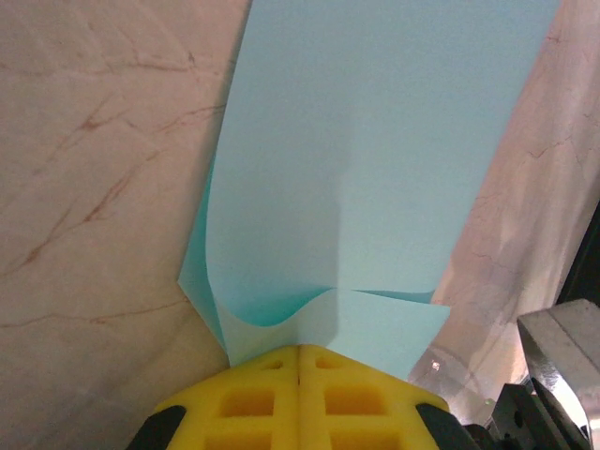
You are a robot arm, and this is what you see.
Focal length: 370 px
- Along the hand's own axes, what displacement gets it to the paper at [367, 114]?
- right: 16 mm / up: 59 mm / forward: 17 mm
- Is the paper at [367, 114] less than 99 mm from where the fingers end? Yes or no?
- yes
